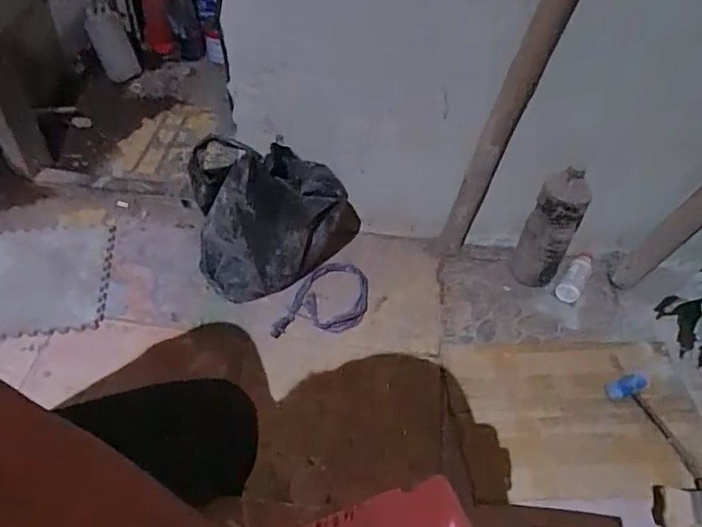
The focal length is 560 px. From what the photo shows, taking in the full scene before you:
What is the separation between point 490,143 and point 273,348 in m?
0.592

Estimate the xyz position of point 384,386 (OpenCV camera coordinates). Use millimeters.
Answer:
(64, 237, 1088)

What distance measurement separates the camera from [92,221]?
1295 millimetres

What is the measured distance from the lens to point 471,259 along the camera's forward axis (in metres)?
1.299

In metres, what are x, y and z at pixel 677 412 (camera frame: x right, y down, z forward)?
(0.628, 0.286, 1.085)

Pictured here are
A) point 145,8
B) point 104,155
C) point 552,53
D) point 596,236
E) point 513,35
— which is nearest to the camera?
point 513,35

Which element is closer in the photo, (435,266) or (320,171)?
(320,171)

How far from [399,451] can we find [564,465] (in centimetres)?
29.4

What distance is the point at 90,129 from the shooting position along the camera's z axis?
150.3cm

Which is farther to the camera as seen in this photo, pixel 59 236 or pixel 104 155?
pixel 104 155

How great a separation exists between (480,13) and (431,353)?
647mm

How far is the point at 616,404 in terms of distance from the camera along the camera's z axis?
1082mm

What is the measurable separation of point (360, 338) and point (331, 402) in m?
0.159

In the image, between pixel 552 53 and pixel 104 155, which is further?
pixel 104 155

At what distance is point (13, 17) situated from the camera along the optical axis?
4.711 ft

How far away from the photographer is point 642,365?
3.763 feet

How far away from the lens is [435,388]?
1086mm

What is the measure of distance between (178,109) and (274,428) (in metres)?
0.990

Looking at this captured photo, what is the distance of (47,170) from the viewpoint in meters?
1.374

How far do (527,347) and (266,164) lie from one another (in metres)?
0.645

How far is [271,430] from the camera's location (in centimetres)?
102.9

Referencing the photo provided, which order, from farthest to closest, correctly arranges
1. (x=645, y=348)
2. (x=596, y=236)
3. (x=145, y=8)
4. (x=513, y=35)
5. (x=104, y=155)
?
(x=145, y=8)
(x=104, y=155)
(x=596, y=236)
(x=645, y=348)
(x=513, y=35)

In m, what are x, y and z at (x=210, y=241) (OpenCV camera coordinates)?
(-0.286, -0.044, 1.148)
